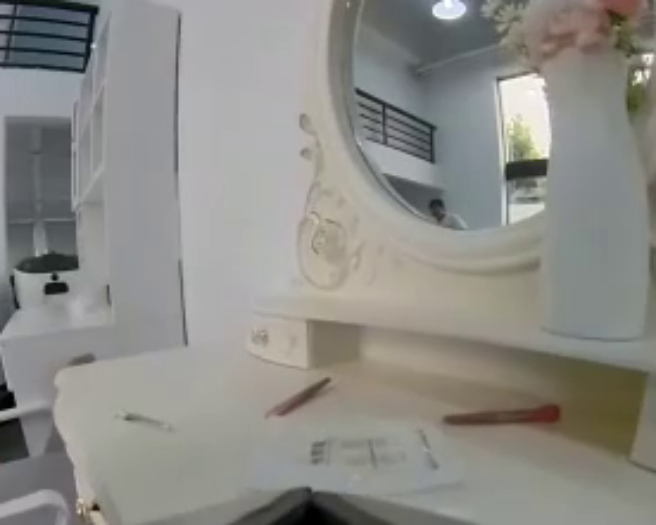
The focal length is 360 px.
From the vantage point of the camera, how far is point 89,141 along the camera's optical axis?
1361 mm

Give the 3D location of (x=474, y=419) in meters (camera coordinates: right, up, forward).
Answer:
(0.135, -0.140, 0.293)

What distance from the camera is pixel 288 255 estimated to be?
0.706m

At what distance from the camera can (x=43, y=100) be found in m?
2.692

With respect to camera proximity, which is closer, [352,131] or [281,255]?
[352,131]

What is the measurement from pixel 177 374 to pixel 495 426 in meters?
0.418

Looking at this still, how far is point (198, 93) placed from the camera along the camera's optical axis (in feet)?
3.422

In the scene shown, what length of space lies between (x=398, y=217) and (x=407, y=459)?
320 millimetres

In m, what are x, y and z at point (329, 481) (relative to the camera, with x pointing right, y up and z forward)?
(0.001, -0.152, 0.220)

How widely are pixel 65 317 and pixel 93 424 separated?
117.6cm

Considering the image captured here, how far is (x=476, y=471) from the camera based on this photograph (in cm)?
22.1

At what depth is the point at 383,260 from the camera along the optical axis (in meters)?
0.518

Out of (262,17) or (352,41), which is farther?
(262,17)

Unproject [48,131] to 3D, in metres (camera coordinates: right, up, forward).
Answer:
(-2.556, 1.297, 2.817)

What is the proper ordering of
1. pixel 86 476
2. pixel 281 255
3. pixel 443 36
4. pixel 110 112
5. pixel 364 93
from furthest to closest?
pixel 110 112
pixel 281 255
pixel 364 93
pixel 443 36
pixel 86 476

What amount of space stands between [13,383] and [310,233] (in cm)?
98.7

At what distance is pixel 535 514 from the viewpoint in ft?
0.550

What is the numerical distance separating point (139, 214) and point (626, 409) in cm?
127.2

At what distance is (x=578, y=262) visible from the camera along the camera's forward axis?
25.5 centimetres

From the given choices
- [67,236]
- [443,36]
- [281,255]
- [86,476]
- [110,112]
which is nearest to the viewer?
[86,476]

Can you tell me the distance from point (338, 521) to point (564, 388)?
0.347m

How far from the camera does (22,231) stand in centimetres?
268.1

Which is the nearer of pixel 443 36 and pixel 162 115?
pixel 443 36
